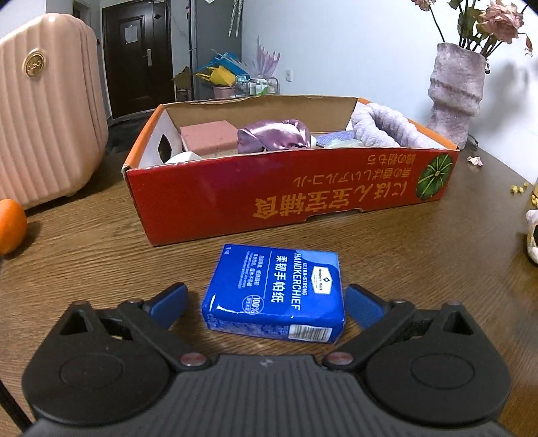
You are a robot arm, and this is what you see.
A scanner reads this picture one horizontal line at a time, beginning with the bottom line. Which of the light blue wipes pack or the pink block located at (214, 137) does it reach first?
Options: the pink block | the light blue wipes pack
the light blue wipes pack
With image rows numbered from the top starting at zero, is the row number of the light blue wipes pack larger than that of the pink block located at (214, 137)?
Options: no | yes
yes
